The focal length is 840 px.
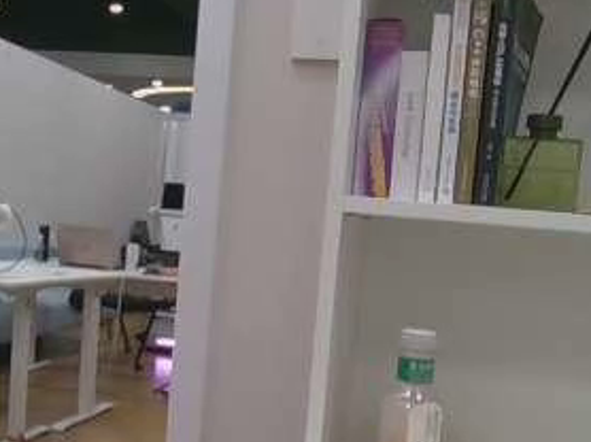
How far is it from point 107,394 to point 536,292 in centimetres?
373.4

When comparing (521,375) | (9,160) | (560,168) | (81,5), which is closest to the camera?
(560,168)

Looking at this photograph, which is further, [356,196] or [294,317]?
[294,317]

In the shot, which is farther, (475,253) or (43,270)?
(43,270)

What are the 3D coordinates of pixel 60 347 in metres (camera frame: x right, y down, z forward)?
(-1.545, 0.830, 5.393)

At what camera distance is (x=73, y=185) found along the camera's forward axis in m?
6.276

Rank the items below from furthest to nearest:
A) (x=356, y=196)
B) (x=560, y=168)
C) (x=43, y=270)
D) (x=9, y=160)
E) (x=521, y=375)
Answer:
1. (x=9, y=160)
2. (x=43, y=270)
3. (x=521, y=375)
4. (x=560, y=168)
5. (x=356, y=196)

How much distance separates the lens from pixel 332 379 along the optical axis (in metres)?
0.948

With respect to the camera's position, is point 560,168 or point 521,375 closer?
point 560,168

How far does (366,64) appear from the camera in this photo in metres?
0.965

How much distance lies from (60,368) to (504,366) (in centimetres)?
427.4

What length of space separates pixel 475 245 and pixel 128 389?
3830 millimetres

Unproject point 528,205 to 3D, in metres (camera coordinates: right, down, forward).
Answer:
(0.268, -0.017, 0.983)

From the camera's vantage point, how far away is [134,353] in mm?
5773

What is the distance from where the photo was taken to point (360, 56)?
36.45 inches

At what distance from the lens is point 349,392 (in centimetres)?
112.0

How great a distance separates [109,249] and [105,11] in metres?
2.747

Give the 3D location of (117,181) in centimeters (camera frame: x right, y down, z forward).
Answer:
(-144.4, -31.2, 680.0)

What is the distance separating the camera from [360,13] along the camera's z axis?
0.920 m

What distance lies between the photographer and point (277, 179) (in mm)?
1175

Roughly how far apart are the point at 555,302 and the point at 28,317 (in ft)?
8.687

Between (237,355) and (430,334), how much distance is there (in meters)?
0.363

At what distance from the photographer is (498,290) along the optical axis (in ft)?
3.629
